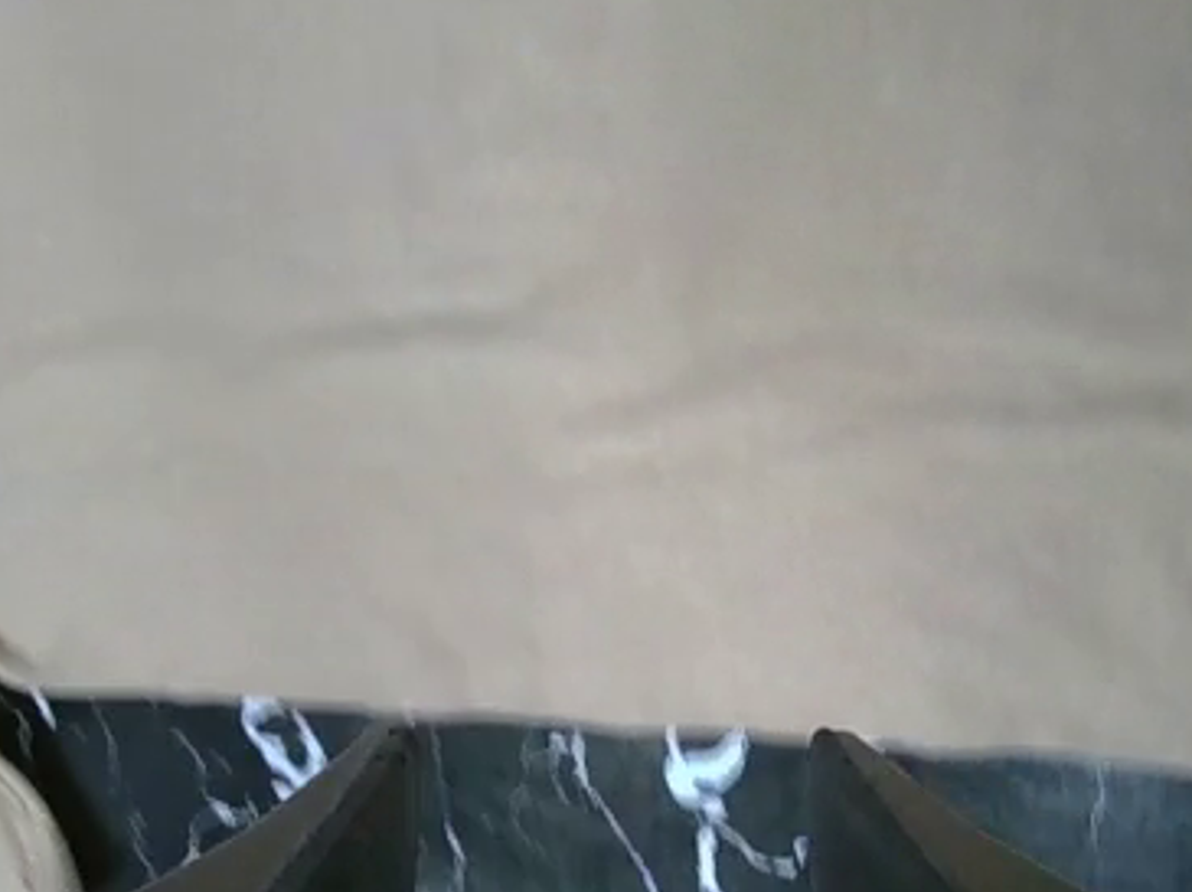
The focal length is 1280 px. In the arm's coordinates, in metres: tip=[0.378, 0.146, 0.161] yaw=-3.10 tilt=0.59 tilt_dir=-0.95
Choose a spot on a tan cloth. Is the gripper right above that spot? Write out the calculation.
Tan cloth: at (883, 266)
Spot straight below the gripper: (852, 442)
Gap right in the image ≈ 0.005 m
Gap up in the image ≈ 0.037 m
Image right, in the arm's axes = (cos(yaw), sin(yaw)) = (cos(-3.10), sin(-3.10)) = (-0.999, -0.042)
Image up, in the arm's axes = (-sin(yaw), cos(yaw)) = (0.042, -0.999)
Move = gap right · image right + gap up · image up = 0.005 · (-0.999, -0.042) + 0.037 · (0.042, -0.999) = (-0.003, -0.037) m
Goal = tip + move = (0.378, 0.146) + (-0.003, -0.037) = (0.375, 0.109) m
Length of the move = √((-0.003)² + (-0.037)²) = 0.037 m
Lined up (within 0.02 m)? 0.037 ≥ 0.02, so no
